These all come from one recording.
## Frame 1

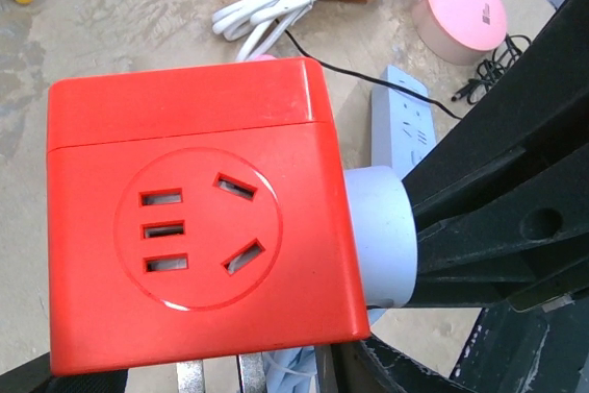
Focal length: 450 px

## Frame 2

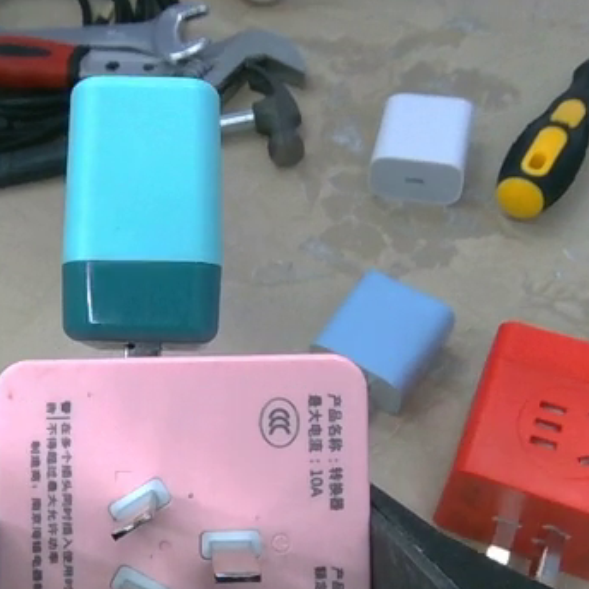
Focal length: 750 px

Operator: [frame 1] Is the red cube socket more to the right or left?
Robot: left
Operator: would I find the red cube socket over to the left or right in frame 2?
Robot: right
